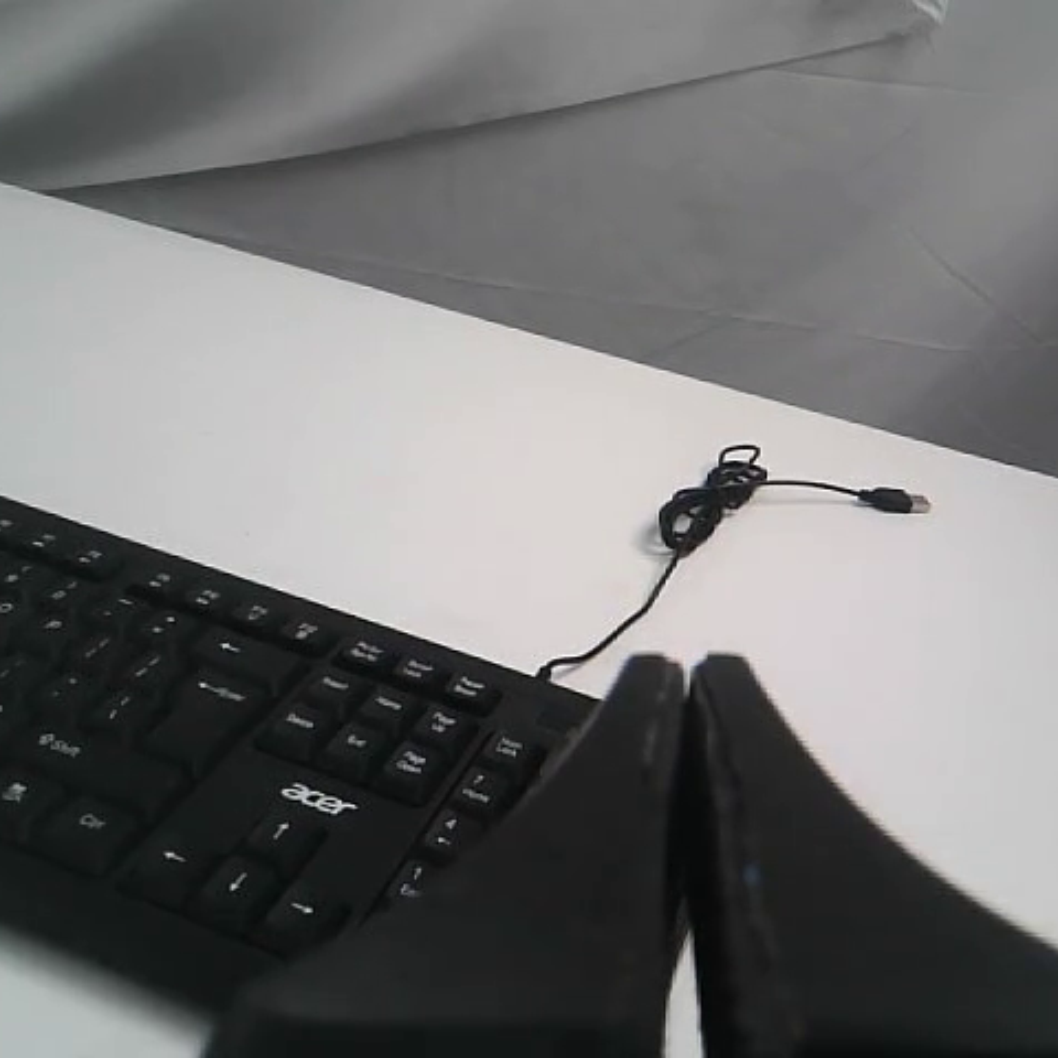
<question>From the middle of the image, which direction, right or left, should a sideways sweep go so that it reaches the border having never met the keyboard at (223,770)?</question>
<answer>right</answer>
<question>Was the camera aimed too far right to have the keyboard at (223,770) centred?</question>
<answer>yes</answer>
